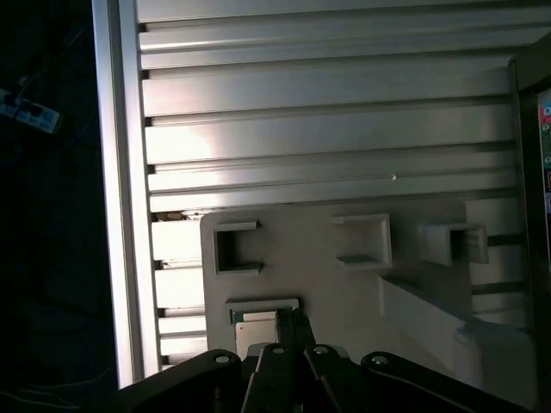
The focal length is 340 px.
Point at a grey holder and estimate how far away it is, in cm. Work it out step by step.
Position in the image: (446, 243)
Endpoints: (421, 246), (486, 242)
Size in the image = √((486 - 421)² + (246 - 242)²) = 65 px
Real size ≈ 4.6 cm
Depth = focal length · real size / size in the image = 340 · 4.6 / 65 = 24.1 cm
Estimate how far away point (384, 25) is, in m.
0.283
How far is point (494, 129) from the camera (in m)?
0.282
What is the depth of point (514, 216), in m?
0.283
